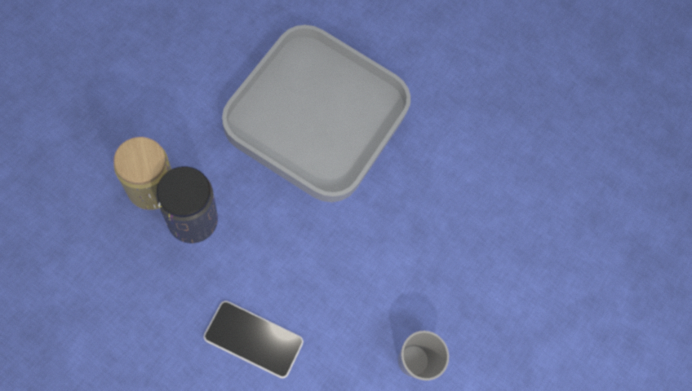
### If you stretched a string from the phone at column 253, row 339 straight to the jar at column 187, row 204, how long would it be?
approximately 0.254 m

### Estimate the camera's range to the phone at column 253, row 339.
approximately 1.076 m

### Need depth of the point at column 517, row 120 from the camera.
approximately 1.286 m

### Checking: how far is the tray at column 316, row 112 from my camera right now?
approximately 1.234 m

